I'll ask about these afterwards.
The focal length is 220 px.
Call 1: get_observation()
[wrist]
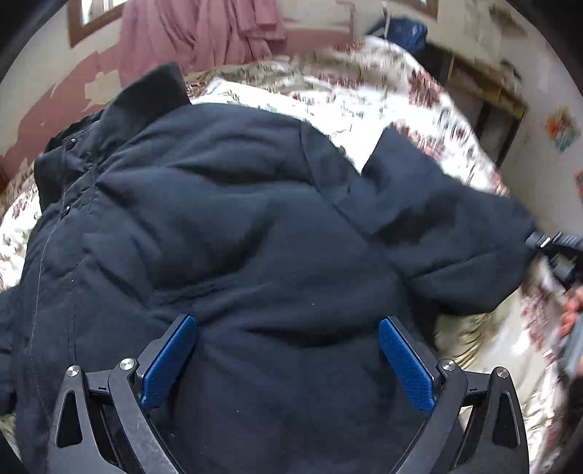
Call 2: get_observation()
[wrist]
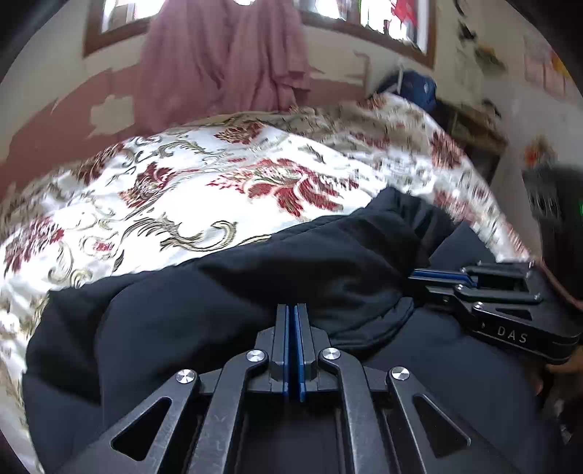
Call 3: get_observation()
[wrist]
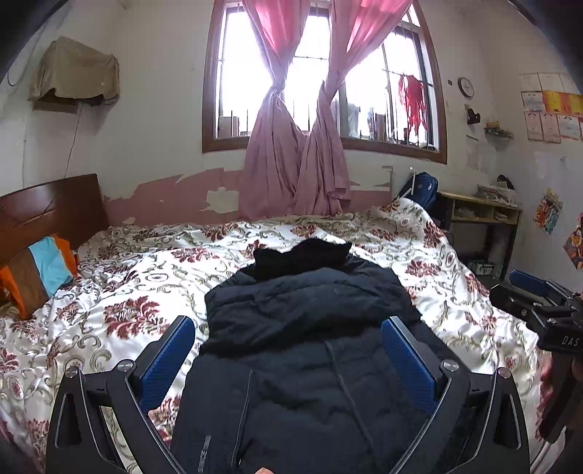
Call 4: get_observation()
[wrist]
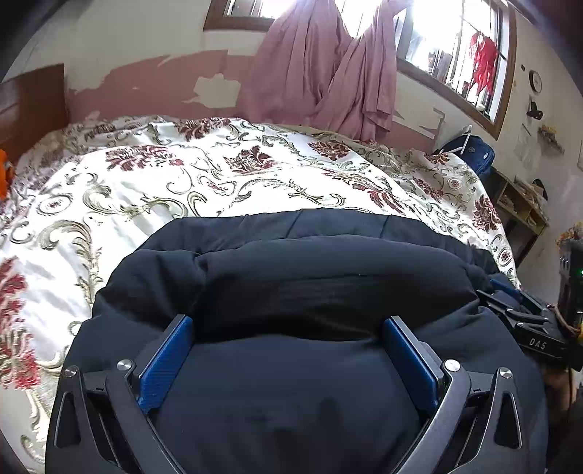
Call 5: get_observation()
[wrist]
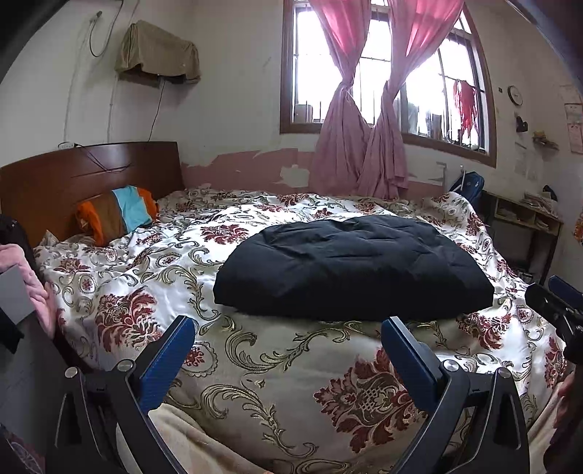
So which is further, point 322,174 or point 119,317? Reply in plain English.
Of the two, point 322,174 and point 119,317, the farther is point 322,174.

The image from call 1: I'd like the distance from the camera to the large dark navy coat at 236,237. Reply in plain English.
In camera coordinates, the large dark navy coat at 236,237 has a depth of 12.9 centimetres.

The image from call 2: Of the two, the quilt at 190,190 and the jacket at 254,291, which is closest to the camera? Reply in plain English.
In the comparison between the quilt at 190,190 and the jacket at 254,291, the closer to the camera is the jacket.

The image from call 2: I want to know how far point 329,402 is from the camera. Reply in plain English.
Measured from the camera, point 329,402 is 6.4 centimetres away.

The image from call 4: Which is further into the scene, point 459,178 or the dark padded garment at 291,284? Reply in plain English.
Out of point 459,178 and the dark padded garment at 291,284, the one further from the camera is point 459,178.

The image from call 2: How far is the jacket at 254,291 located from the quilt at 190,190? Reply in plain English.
The straight-line distance between the jacket at 254,291 and the quilt at 190,190 is 18.1 centimetres.

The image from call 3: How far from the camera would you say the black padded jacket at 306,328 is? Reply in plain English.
From the lens, the black padded jacket at 306,328 is about 36.4 centimetres away.

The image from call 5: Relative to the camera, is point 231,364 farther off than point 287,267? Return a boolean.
False

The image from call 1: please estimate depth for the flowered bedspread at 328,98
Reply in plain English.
The depth of the flowered bedspread at 328,98 is 47.2 centimetres.

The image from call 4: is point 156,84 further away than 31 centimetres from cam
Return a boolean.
True

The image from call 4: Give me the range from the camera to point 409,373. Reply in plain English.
Along the camera's viewing axis, point 409,373 is 7.8 centimetres out.

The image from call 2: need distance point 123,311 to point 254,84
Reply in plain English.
Measured point to point, point 123,311 and point 254,84 are 86.2 centimetres apart.

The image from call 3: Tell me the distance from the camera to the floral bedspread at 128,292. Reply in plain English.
The camera sees the floral bedspread at 128,292 at a depth of 49.5 centimetres.

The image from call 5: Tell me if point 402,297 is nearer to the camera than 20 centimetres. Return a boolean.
False

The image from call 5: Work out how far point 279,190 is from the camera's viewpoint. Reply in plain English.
The camera is separated from point 279,190 by 162.4 centimetres.

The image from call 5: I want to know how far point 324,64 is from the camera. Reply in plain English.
Point 324,64 sits 123.2 centimetres from the camera.

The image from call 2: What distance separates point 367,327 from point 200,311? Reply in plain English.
Taking depth into account, point 367,327 and point 200,311 are 9.2 centimetres apart.

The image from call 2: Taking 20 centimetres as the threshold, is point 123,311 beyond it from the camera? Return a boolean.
False

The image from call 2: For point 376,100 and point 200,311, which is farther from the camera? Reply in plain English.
When point 376,100 and point 200,311 are compared by camera distance, the farther is point 376,100.

